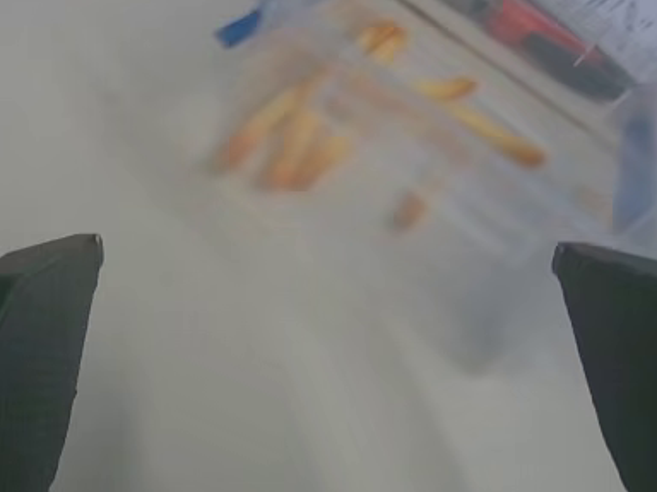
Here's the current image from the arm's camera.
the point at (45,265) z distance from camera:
0.078 m
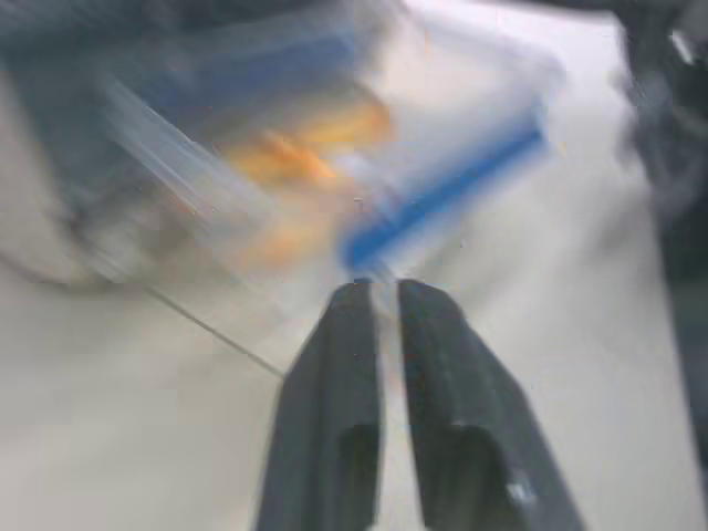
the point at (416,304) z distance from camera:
0.078 m
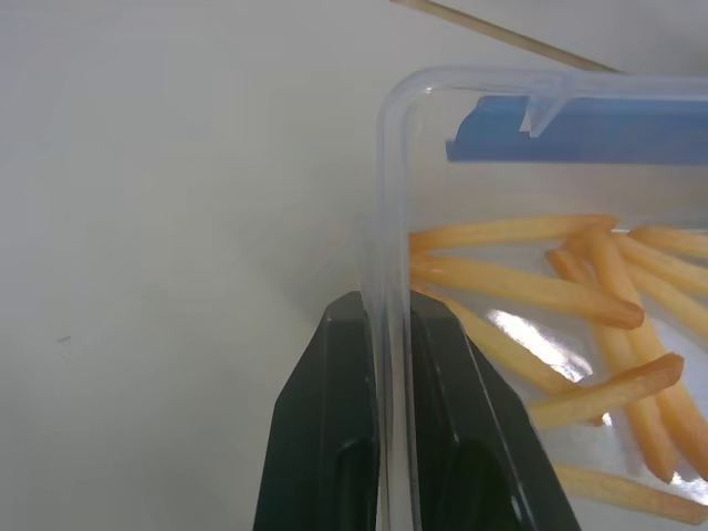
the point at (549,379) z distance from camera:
0.116 m
